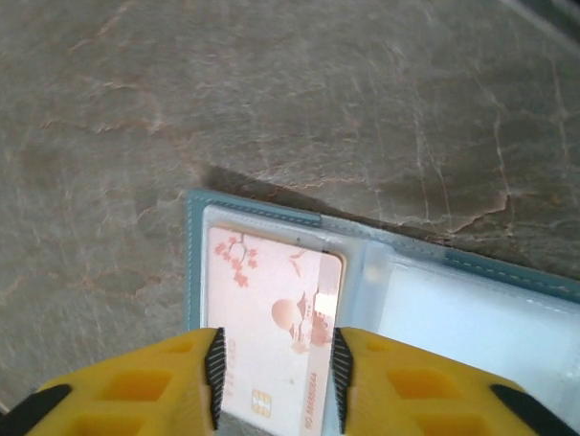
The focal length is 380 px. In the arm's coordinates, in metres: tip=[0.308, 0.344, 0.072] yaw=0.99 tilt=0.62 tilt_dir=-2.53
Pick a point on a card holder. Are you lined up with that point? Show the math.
Card holder: pixel (465, 307)
Where the gripper would land, going straight down: (345, 283)
Error right in the picture ≈ 0.037 m
Error up in the picture ≈ 0.000 m
Picture right, in the arm's axes = (cos(yaw), sin(yaw)) = (cos(0.99), sin(0.99)) = (0.549, 0.836)
Picture up, in the arm's axes = (-sin(yaw), cos(yaw)) = (-0.836, 0.549)
Move = error right × picture right + error up × picture up = 0.037 × (0.549, 0.836) + 0.000 × (-0.836, 0.549) = (0.020, 0.031) m
Target = tip + move = (0.308, 0.344) + (0.020, 0.031) = (0.328, 0.375) m
Length of the move = √(0.020² + 0.031²) = 0.037 m
Lined up (within 0.02 m)? 0.037 ≥ 0.02, so no
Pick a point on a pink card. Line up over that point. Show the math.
Pink card: pixel (269, 297)
Where the gripper would land, going straight down: (345, 283)
Error right in the picture ≈ -0.028 m
Error up in the picture ≈ -0.011 m
Picture right, in the arm's axes = (cos(yaw), sin(yaw)) = (cos(0.99), sin(0.99)) = (0.549, 0.836)
Picture up, in the arm's axes = (-sin(yaw), cos(yaw)) = (-0.836, 0.549)
Move = error right × picture right + error up × picture up = -0.028 × (0.549, 0.836) + (-0.011) × (-0.836, 0.549) = (-0.006, -0.029) m
Target = tip + move = (0.308, 0.344) + (-0.006, -0.029) = (0.302, 0.315) m
Length of the move = √((-0.006)² + (-0.029)²) = 0.030 m
Lined up before the move (within 0.02 m)? 0.030 ≥ 0.02, so no
